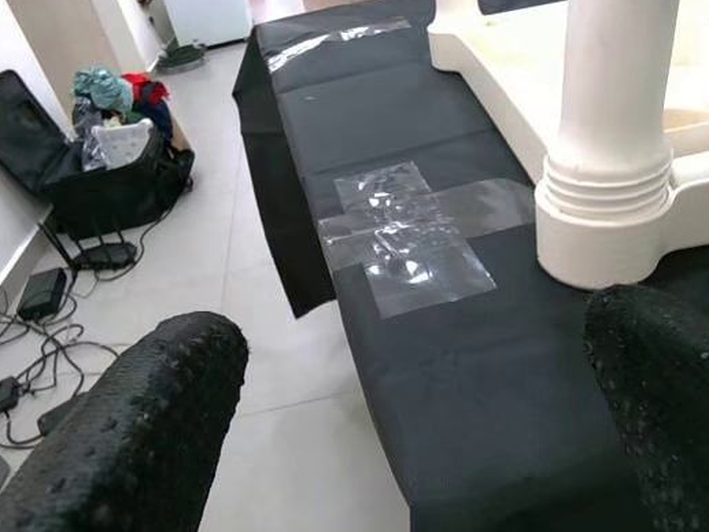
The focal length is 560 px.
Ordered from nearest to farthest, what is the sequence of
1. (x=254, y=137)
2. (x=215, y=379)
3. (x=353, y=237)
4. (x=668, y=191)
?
(x=215, y=379), (x=668, y=191), (x=353, y=237), (x=254, y=137)

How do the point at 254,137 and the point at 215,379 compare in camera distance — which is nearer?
the point at 215,379

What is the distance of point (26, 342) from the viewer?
4.905 ft

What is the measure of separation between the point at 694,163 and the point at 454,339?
0.121 metres

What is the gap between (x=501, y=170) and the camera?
1.074 ft

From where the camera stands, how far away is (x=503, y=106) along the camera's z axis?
0.347m

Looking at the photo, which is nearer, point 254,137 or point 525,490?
point 525,490

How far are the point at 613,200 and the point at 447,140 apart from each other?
176 millimetres

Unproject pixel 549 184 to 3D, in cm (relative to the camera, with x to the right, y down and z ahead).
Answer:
(8.2, -3.4, 23.1)

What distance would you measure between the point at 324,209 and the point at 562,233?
0.495 feet

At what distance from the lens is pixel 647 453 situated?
0.078 metres

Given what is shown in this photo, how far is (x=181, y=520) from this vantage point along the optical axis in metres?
0.074

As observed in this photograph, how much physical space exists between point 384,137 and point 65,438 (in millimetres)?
355

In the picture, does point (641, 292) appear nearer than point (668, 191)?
Yes

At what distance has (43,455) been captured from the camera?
0.206 ft

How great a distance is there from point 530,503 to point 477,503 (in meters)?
0.016

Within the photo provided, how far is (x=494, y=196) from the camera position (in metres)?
0.305

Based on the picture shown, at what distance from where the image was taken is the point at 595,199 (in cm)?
21.5

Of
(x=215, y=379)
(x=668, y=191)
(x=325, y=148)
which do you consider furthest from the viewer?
(x=325, y=148)

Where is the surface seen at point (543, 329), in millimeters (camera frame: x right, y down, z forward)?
(75, 25, 217)

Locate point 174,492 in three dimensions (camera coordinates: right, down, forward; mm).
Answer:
(-23, 29, 71)

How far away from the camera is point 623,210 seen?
0.698ft

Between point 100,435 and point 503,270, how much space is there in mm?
211
